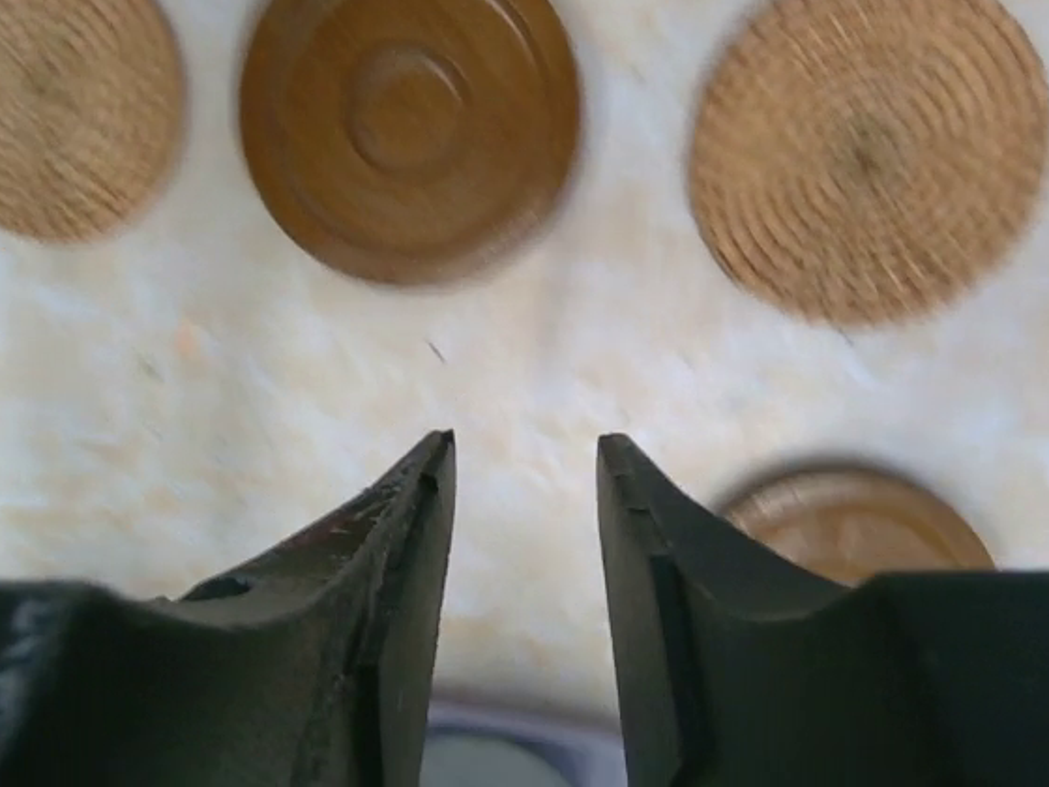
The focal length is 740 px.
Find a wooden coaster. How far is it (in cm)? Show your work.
Location: (409, 83)
Edge pixels: (242, 105), (579, 105)
Size in the image = 579 - 242 = 337 px
Real size ≈ 10.5 cm
Distance = focal length × real size / size in the image = 740 × 10.5 / 337 = 23.1 cm
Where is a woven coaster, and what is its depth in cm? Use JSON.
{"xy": [64, 70], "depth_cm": 23.4}
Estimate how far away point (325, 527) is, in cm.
9.2
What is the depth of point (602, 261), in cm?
23.9
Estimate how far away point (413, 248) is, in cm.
23.4
